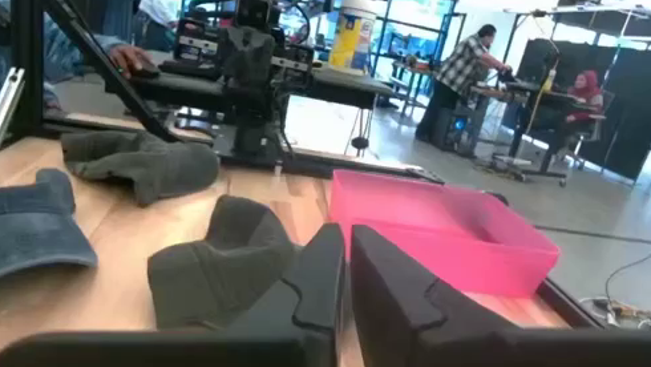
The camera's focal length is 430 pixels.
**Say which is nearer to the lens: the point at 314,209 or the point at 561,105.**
The point at 314,209.

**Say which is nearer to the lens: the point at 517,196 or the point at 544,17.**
The point at 517,196.

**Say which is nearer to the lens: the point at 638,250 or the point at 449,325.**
The point at 449,325.

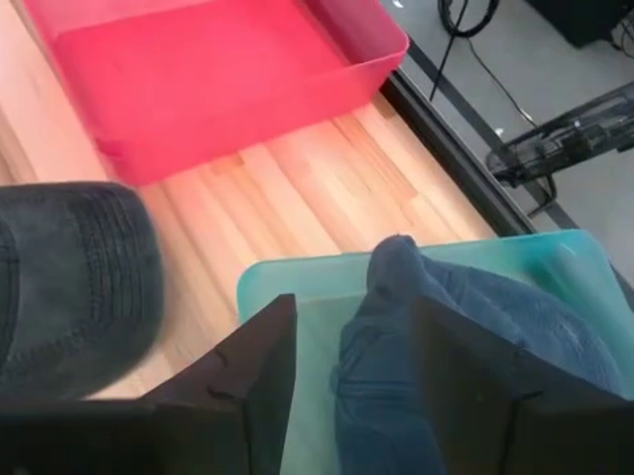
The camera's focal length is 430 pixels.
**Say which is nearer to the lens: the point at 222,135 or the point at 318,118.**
The point at 222,135.

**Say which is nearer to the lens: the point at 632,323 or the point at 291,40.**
The point at 632,323.

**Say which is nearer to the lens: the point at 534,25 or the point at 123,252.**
The point at 123,252.

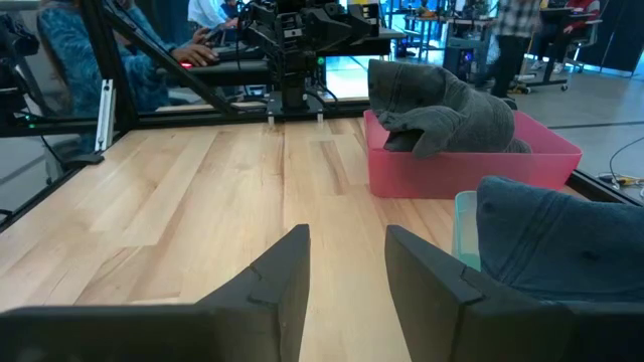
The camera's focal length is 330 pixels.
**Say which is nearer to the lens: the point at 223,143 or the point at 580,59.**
The point at 223,143.

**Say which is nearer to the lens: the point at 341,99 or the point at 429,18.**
The point at 341,99.

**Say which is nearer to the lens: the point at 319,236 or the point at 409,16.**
The point at 319,236.

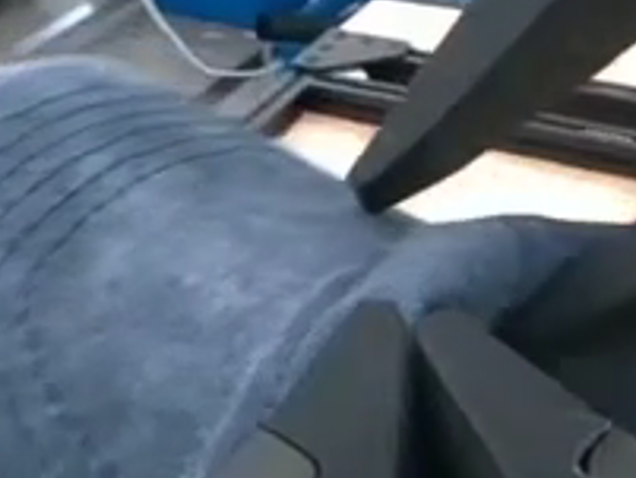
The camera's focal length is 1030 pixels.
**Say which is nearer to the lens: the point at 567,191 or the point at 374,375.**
The point at 374,375.

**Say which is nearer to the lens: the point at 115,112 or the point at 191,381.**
The point at 191,381.

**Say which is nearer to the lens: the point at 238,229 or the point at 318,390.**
The point at 318,390.

